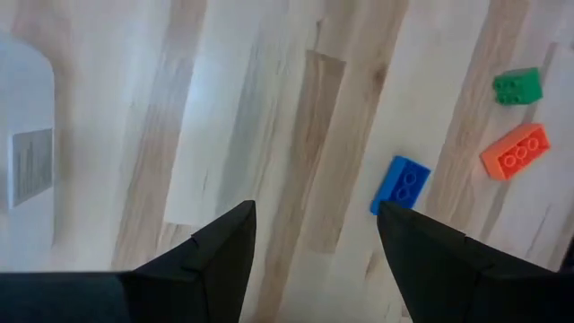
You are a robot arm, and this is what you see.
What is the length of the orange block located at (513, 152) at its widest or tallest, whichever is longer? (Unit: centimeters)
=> The overall length of the orange block located at (513, 152) works out to 7 centimeters.
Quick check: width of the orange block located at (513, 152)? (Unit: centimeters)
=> The width across the orange block located at (513, 152) works out to 4 centimeters.
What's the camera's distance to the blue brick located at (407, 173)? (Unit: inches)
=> The depth of the blue brick located at (407, 173) is 11 inches.
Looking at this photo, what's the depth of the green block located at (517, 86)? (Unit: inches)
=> Seen from the camera, the green block located at (517, 86) lies at a depth of 11 inches.
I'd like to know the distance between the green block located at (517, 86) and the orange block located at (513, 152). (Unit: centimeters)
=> The Euclidean distance from the green block located at (517, 86) to the orange block located at (513, 152) measures 7 centimeters.
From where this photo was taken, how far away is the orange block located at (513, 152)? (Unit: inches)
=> Along the camera's viewing axis, the orange block located at (513, 152) is 12 inches out.
